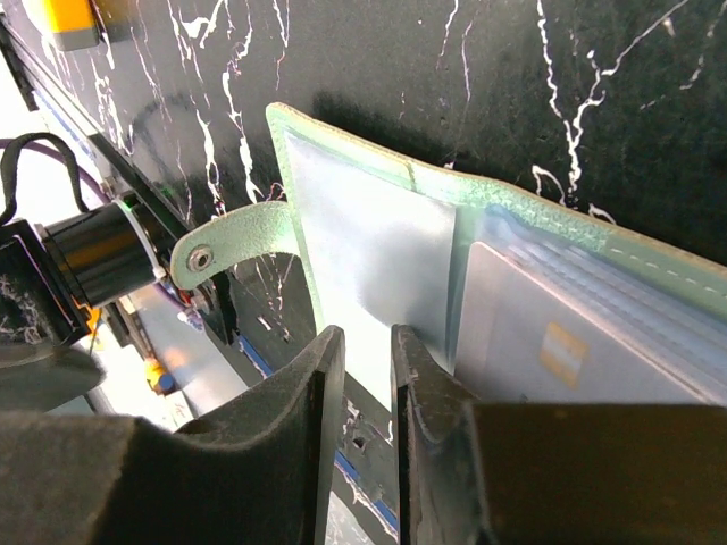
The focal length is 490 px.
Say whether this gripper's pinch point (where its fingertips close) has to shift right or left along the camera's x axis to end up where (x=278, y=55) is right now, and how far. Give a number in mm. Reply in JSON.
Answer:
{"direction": "left", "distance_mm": 25}

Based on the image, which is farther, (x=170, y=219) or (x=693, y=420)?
(x=170, y=219)

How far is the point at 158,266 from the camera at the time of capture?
1.136ft

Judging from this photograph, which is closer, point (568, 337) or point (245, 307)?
point (568, 337)

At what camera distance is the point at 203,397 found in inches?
23.20

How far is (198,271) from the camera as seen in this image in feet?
0.568

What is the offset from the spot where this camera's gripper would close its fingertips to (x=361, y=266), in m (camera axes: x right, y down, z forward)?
(-0.001, -0.021, 0.005)

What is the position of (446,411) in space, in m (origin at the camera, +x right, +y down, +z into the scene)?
(0.014, 0.023, 0.080)

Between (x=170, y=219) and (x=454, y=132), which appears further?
(x=170, y=219)

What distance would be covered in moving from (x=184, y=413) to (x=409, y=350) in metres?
0.719

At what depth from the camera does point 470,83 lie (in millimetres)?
95

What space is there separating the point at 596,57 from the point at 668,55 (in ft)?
0.035

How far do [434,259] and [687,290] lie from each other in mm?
59

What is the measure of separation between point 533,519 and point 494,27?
8.1 cm

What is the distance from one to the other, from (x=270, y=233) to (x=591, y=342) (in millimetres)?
125

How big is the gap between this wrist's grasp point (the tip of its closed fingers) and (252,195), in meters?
0.086

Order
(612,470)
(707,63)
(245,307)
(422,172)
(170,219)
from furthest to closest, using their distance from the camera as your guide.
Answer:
1. (170,219)
2. (245,307)
3. (422,172)
4. (707,63)
5. (612,470)

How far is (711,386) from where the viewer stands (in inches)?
2.99

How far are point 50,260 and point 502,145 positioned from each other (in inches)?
11.78

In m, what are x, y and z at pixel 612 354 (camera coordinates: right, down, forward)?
(0.046, 0.015, 0.088)

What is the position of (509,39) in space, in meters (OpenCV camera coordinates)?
(0.025, -0.041, 0.084)

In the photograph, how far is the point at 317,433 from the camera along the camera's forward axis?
114 millimetres

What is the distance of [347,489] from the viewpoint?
0.943 ft

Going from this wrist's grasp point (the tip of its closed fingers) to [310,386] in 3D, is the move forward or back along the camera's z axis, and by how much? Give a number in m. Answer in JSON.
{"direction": "back", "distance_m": 0.044}

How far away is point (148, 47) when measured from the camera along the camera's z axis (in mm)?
219

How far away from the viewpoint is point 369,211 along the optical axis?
13.7cm

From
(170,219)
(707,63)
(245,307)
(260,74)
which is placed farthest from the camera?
(170,219)
